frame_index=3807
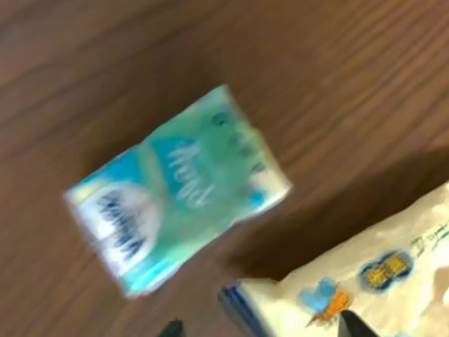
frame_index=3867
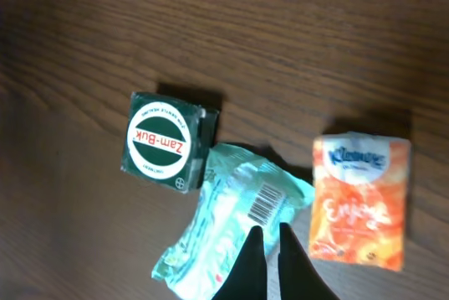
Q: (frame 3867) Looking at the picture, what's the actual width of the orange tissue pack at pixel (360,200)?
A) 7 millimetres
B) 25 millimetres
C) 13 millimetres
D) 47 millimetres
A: D)
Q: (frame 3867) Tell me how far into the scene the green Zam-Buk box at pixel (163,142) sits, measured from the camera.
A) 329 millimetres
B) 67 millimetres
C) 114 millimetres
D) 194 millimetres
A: D)
